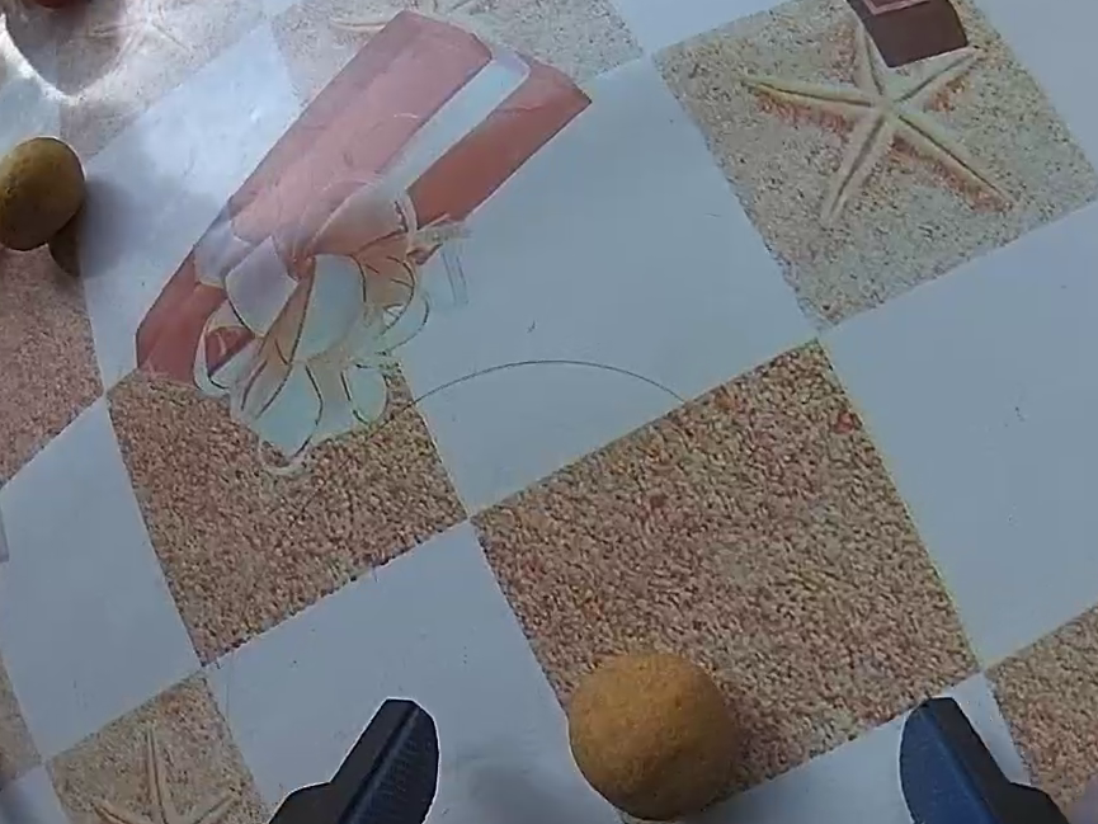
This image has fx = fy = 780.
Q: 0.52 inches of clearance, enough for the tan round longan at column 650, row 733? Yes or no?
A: No.
